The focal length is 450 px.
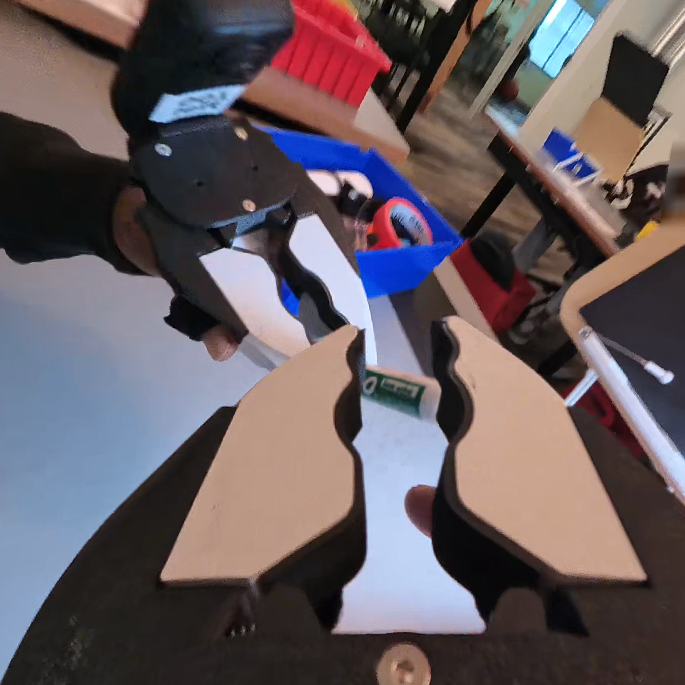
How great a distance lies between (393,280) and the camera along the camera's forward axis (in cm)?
60.4

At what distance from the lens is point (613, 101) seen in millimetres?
1800

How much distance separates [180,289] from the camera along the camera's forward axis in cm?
21.1

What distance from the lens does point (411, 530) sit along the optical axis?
0.39 metres

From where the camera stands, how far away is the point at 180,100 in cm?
20.0

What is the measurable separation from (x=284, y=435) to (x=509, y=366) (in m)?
0.05

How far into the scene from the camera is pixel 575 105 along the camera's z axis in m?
4.67

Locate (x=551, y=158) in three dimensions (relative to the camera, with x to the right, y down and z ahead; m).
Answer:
(1.128, -0.973, 2.274)

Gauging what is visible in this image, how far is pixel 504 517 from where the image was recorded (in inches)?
2.62

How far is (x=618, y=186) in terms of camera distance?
2365mm

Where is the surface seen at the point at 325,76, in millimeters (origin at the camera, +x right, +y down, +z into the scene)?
(-20, -508, 893)

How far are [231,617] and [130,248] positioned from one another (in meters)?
0.24

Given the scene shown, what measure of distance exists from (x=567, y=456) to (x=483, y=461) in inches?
0.62

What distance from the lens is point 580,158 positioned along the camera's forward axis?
2010mm

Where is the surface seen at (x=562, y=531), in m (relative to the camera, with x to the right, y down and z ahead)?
(0.034, 0.029, 0.063)
